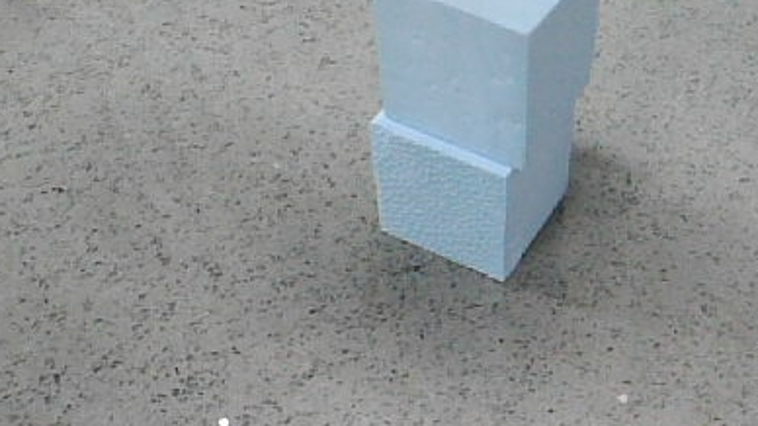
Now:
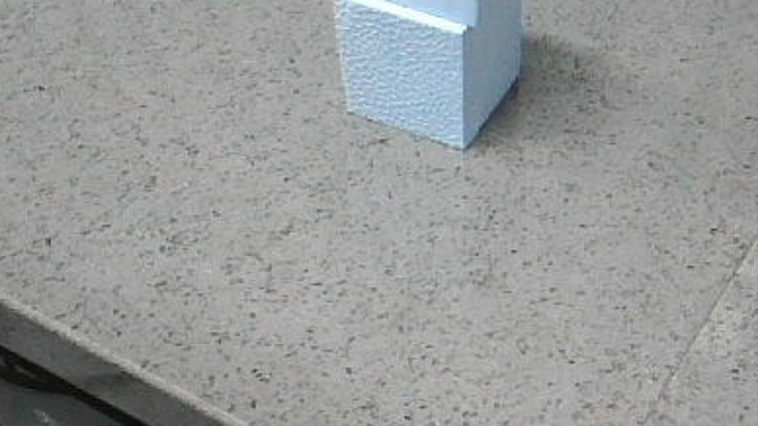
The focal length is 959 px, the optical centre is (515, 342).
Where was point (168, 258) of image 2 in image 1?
[182, 405]
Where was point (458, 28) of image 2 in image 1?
[502, 170]
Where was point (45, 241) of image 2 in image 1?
[53, 377]
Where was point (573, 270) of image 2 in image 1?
out of view
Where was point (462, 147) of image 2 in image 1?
[501, 279]
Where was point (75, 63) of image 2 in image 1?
[97, 161]
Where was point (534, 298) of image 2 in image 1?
out of view
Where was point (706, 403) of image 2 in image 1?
out of view
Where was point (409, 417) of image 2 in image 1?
out of view
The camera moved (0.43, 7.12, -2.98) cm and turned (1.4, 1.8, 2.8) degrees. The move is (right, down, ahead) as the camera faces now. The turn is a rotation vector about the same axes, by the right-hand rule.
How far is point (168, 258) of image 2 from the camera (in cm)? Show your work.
Match in image 1: (182, 405)
Lens distortion: small
Corrected for the turn = (182, 405) rotated by (-1.4, -1.8, -2.8) degrees = (151, 447)
Parallax in y = 447 - 258 = 189 px
Pixels from centre = 447 - 342 = 105 px
Depth = (focal length * move down - pixels from centre * move ahead) / parallax = (959 * 7.12 - 105 * (-2.98)) / 189 = (6828.08 - (-312.9)) / 189 = 7140.98 / 189 = 37.8 cm
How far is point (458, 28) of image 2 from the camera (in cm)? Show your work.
Match in image 1: (502, 170)
Lens distortion: small
Corrected for the turn = (502, 170) rotated by (-1.4, -1.8, -2.8) degrees = (464, 195)
Parallax in y = 195 - 28 = 167 px
Pixels from centre = 195 - 342 = -147 px
Depth = (focal length * move down - pixels from centre * move ahead) / parallax = (959 * 7.12 - (-147) * (-2.98)) / 167 = (6828.08 - 438.06) / 167 = 6390.02 / 167 = 38.3 cm
